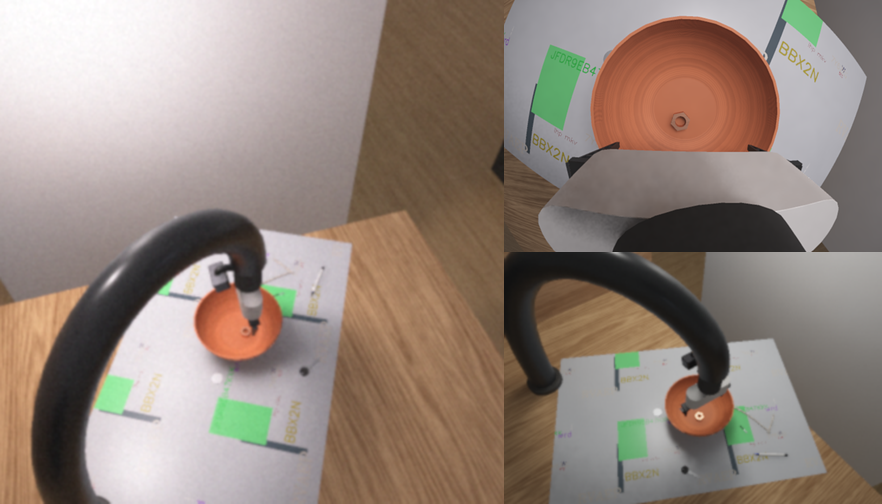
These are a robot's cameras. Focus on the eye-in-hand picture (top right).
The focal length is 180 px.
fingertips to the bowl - 9.0 cm
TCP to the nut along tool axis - 6.7 cm
